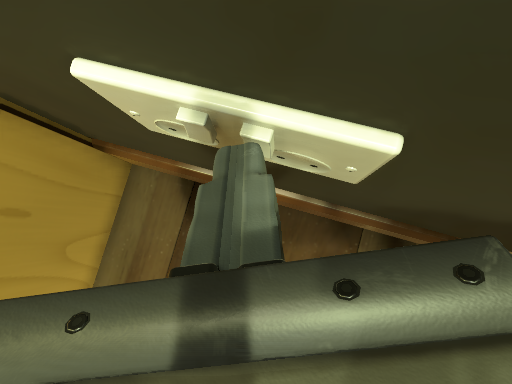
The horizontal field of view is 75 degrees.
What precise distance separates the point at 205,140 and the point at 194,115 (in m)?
0.020

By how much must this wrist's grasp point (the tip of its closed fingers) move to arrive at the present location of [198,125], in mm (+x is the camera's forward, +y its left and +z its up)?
(-6, 19, 16)

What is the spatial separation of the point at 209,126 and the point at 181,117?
0.013m

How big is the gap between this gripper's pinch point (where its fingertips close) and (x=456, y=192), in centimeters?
13.2

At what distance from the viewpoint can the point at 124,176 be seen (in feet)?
1.824

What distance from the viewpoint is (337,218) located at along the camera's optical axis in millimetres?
469

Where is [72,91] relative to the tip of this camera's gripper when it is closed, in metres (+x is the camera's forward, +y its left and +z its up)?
(0.068, 0.115, 0.053)

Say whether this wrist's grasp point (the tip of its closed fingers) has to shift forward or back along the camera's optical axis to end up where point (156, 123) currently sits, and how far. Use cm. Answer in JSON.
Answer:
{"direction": "forward", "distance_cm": 4.1}

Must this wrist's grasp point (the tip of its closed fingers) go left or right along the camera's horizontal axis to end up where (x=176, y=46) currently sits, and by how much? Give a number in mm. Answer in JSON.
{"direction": "left", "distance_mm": 20}

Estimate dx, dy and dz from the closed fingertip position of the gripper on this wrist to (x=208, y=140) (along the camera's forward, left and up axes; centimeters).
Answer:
(1.1, 1.7, 1.2)

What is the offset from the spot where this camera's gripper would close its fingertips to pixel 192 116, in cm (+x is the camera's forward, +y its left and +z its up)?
(-0.6, 2.2, 2.0)

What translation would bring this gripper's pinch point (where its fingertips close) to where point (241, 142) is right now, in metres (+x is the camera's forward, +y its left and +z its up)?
(0.032, 0.002, 0.014)

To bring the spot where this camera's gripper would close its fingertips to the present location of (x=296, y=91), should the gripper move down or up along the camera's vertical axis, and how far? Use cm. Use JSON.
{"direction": "up", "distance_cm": 2.3}

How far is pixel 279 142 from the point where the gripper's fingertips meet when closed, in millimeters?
22

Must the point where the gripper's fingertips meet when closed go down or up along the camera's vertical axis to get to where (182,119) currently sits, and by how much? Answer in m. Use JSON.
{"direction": "up", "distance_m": 0.019}

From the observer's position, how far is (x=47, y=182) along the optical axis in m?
0.393

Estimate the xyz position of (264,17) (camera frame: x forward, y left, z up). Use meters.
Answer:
(0.081, -0.002, 0.043)

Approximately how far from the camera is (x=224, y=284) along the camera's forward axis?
6.4 centimetres

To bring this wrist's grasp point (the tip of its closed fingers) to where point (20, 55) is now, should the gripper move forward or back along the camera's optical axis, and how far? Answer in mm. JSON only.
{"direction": "forward", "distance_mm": 20}
